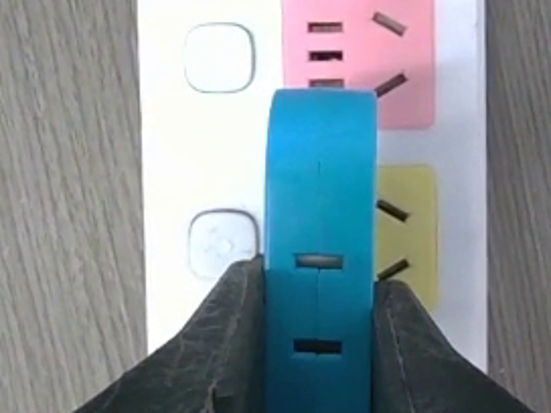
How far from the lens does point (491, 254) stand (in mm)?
225

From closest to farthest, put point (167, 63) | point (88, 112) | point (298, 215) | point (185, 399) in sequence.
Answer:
point (185, 399)
point (298, 215)
point (167, 63)
point (88, 112)

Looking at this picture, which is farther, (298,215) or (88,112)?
(88,112)

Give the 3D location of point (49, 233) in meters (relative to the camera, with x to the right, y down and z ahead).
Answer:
(-0.058, 0.007, 0.233)

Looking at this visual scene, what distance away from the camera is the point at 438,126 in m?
0.194

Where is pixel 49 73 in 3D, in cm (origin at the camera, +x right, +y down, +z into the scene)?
(-5.8, -3.4, 23.0)

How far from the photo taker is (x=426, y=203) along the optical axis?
19.5 cm

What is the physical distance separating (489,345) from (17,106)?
0.451ft

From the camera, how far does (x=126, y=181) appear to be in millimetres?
230

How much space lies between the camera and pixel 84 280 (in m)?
0.233

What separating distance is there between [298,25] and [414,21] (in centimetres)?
2.6

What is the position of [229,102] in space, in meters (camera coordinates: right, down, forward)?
(-0.010, -0.023, 0.197)

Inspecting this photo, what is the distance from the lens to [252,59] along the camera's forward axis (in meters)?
0.195

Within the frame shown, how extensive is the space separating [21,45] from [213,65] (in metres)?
0.062

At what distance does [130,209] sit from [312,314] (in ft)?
0.362

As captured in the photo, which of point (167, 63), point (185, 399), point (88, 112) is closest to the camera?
point (185, 399)

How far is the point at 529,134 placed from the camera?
222mm

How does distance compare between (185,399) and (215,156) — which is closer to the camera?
(185,399)

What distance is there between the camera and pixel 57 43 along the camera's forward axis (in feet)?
0.751

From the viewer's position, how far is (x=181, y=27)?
19.7 cm

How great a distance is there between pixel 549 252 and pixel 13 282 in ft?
0.460

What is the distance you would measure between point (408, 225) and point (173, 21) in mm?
69
